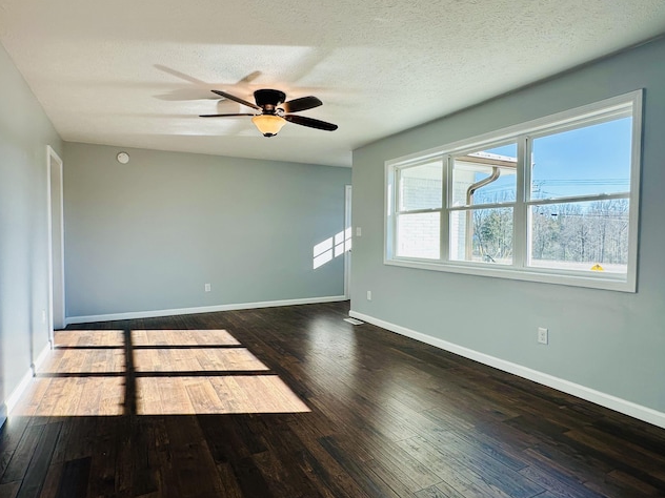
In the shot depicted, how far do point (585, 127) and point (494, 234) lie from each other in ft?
3.69

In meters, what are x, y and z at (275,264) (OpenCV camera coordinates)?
(-0.93, 0.25, 6.25)

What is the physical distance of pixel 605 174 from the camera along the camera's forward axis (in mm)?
2705

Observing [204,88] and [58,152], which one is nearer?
[204,88]

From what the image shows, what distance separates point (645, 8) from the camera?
2.04 m

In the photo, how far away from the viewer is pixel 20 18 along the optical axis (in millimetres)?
2154

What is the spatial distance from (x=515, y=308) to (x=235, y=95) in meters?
3.01

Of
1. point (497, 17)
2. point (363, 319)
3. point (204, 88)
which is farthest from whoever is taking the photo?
point (363, 319)

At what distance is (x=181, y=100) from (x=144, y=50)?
0.92 m

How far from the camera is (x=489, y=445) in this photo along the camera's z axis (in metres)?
2.16

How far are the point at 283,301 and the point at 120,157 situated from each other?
315cm

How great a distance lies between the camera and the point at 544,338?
3.03m

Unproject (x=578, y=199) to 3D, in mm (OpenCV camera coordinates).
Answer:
(1822, -371, 2855)

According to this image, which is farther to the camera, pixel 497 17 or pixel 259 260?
pixel 259 260

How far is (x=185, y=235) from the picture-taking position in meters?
5.61

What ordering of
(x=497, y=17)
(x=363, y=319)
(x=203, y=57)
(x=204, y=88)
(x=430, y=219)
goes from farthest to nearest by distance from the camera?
(x=363, y=319)
(x=430, y=219)
(x=204, y=88)
(x=203, y=57)
(x=497, y=17)

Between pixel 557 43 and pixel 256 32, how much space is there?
6.12 feet

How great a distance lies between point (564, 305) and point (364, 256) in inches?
107

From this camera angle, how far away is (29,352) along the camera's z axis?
3.15 m

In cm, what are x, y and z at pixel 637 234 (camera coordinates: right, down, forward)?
(194, -9, 246)

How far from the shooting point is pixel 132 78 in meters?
2.96

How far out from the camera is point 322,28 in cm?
226

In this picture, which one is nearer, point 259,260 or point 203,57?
point 203,57
